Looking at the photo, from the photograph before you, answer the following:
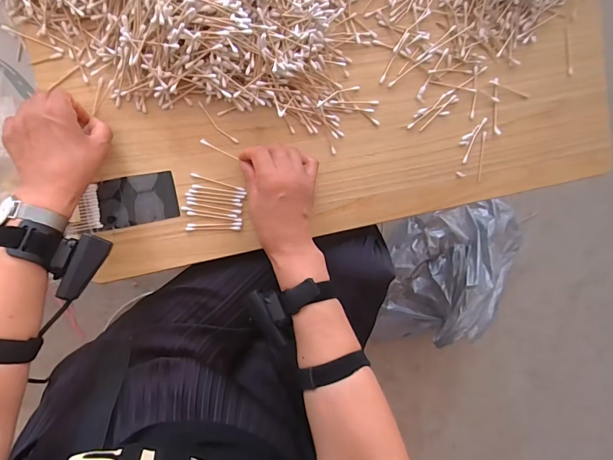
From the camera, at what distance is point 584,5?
59.1cm

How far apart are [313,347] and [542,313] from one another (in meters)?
1.38

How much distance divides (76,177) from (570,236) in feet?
5.28

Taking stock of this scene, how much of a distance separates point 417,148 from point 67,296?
1.558ft

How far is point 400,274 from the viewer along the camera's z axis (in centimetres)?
106.7

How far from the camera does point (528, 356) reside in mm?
1484

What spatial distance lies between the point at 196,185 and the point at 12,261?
0.22m

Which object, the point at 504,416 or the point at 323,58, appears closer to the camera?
the point at 323,58

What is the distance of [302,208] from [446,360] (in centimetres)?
113.8

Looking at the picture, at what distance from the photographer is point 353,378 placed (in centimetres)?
37.8

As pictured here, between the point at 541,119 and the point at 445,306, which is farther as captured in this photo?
the point at 445,306

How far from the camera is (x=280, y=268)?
413 millimetres

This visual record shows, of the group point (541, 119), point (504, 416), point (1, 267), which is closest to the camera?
point (1, 267)

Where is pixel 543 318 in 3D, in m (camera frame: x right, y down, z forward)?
(0.862, 0.323, 1.458)

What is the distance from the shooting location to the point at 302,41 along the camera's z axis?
46.0 centimetres

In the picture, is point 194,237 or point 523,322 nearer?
point 194,237

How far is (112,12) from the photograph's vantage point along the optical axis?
0.41m

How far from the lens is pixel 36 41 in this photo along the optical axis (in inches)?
16.42

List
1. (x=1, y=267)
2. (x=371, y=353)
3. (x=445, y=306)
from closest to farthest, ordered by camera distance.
1. (x=1, y=267)
2. (x=445, y=306)
3. (x=371, y=353)

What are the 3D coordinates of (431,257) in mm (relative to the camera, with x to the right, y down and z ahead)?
(334, 75, 1049)

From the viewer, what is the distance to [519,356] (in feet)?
4.90

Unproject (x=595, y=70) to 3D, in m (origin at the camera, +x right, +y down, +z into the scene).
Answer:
(0.429, -0.239, 0.601)

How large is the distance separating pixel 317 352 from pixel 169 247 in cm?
23.3
